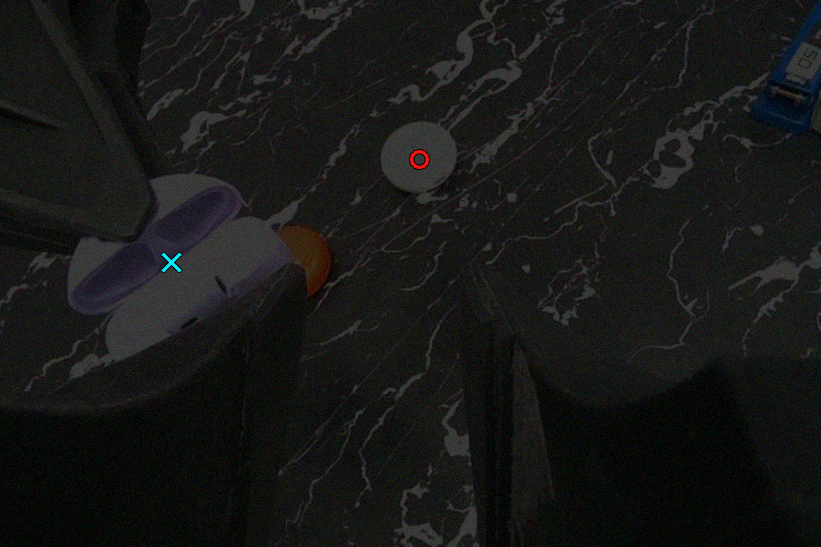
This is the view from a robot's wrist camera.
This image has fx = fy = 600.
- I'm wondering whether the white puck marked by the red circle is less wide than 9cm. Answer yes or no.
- Yes
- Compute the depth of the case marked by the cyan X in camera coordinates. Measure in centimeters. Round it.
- About 15cm
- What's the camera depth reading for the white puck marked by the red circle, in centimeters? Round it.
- About 39cm
